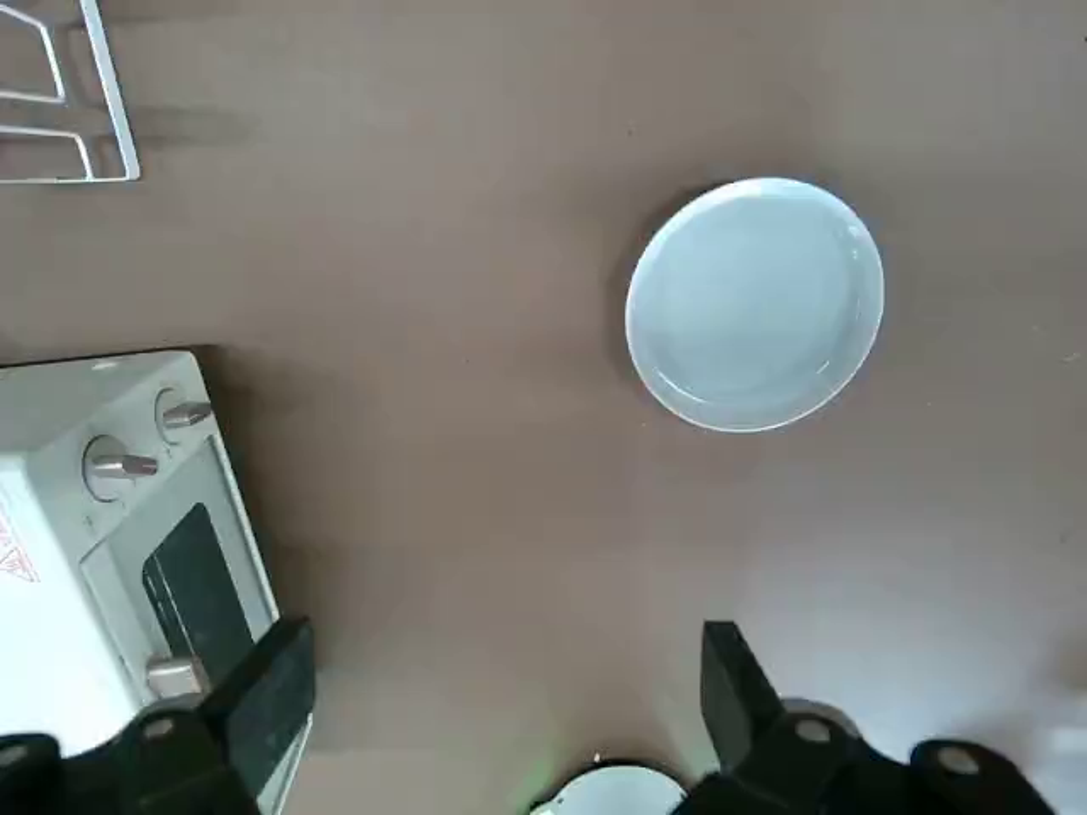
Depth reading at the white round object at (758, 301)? About 48.3 cm
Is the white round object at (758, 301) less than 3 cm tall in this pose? Yes
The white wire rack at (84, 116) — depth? About 43.3 cm
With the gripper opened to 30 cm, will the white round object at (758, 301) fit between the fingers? Yes
